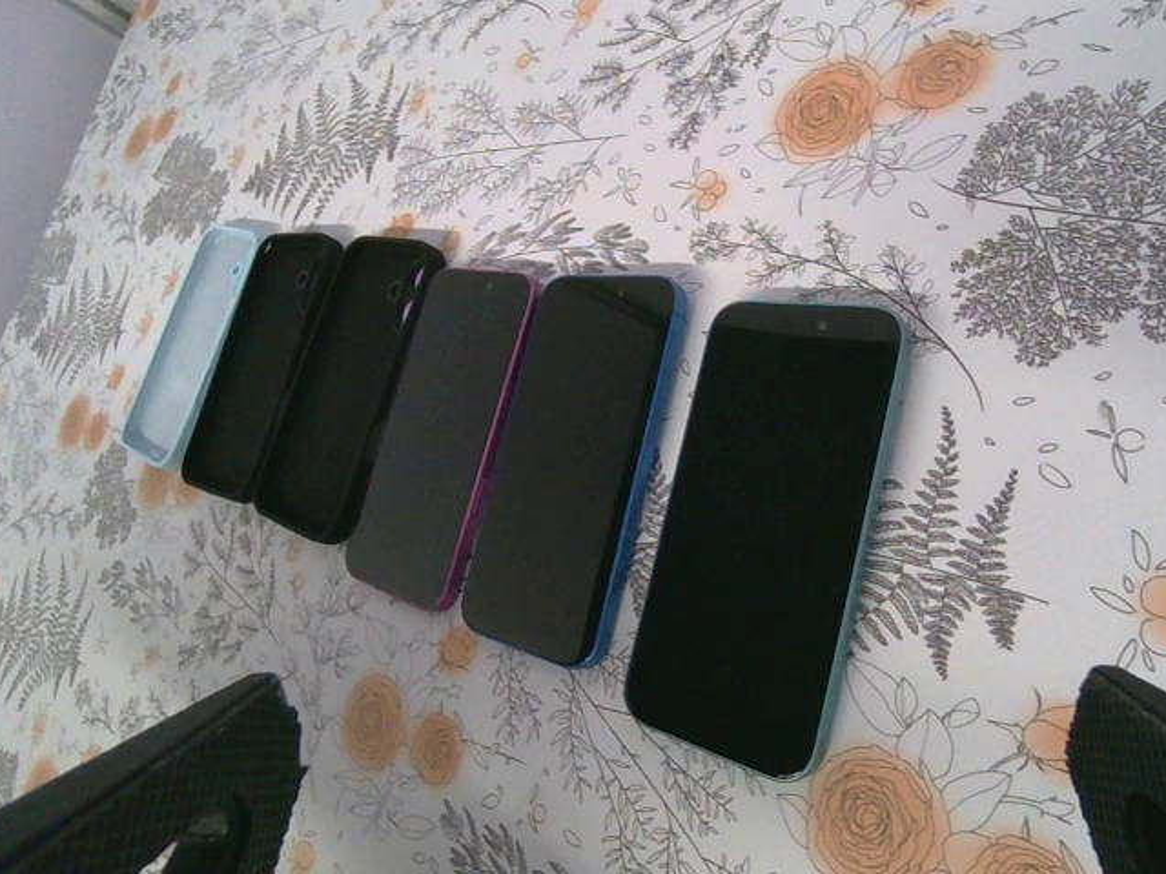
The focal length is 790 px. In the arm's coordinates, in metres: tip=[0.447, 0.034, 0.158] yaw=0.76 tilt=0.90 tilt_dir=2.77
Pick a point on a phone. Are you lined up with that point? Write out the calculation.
Phone: at (793, 414)
Where the gripper would land if lowered vertically: (951, 721)
Gap right in the image ≈ -0.036 m
Gap up in the image ≈ 0.093 m
Image right, in the arm's axes = (cos(yaw), sin(yaw)) = (cos(0.76), sin(0.76)) = (0.725, 0.689)
Image up, in the arm's axes = (-sin(yaw), cos(yaw)) = (-0.689, 0.725)
Move = gap right × image right + gap up × image up = -0.036 × (0.725, 0.689) + 0.093 × (-0.689, 0.725) = (-0.090, 0.043) m
New position = tip + move = (0.447, 0.034) + (-0.090, 0.043) = (0.357, 0.077) m
Length of the move = √((-0.090)² + 0.043²) = 0.100 m
Lined up (within 0.02 m)? 0.100 ≥ 0.02, so no
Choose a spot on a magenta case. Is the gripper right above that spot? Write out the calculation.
Magenta case: at (401, 556)
Where the gripper would land if lowered vertically: (951, 721)
Gap right in the image ≈ -0.218 m
Gap up in the image ≈ 0.067 m
Image right, in the arm's axes = (cos(yaw), sin(yaw)) = (cos(0.76), sin(0.76)) = (0.725, 0.689)
Image up, in the arm's axes = (-sin(yaw), cos(yaw)) = (-0.689, 0.725)
Move = gap right × image right + gap up × image up = -0.218 × (0.725, 0.689) + 0.067 × (-0.689, 0.725) = (-0.204, -0.102) m
New position = tip + move = (0.447, 0.034) + (-0.204, -0.102) = (0.243, -0.068) m
Length of the move = √((-0.204)² + (-0.102)²) = 0.228 m
Lined up (within 0.02 m)? 0.228 ≥ 0.02, so no
